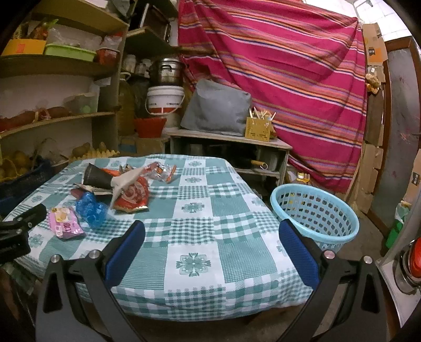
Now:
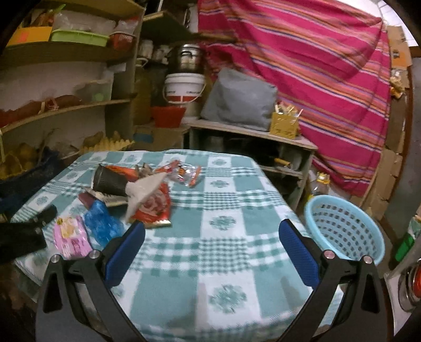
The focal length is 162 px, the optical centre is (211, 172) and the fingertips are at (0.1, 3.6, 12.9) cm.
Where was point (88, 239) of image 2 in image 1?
[78, 222]
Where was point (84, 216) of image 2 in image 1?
[76, 204]
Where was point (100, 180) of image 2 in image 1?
[89, 175]
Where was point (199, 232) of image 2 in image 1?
[172, 215]
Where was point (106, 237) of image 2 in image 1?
[93, 214]
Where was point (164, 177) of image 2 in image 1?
[143, 172]
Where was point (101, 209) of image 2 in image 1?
[90, 198]
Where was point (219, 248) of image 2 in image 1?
[188, 225]
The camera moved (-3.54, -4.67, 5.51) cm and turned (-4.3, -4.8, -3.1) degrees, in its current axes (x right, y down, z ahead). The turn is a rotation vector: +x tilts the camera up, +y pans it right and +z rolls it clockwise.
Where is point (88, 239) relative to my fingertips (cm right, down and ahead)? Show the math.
In image 1: (78, 222)
Lens distortion: too large to triangulate
Depth by eye: about 20.1 cm
Right of the camera: about -21.2 cm
Down from the camera: about 11.4 cm
From the fingertips = (right, down, depth) - fingertips = (-21.2, 11.4, 20.1) - (0.1, 3.6, 12.9) = (-21.3, 7.8, 7.2) cm
Between the fingers? no
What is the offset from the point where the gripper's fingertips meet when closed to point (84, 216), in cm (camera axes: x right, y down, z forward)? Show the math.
In image 1: (76, 204)
Lens distortion: too large to triangulate
Depth by eye: about 21.3 cm
Right of the camera: about -22.2 cm
Down from the camera: about 7.6 cm
From the fingertips = (right, down, depth) - fingertips = (-22.2, 7.6, 21.3) - (0.1, 3.6, 12.9) = (-22.3, 4.0, 8.4) cm
Between the fingers? no
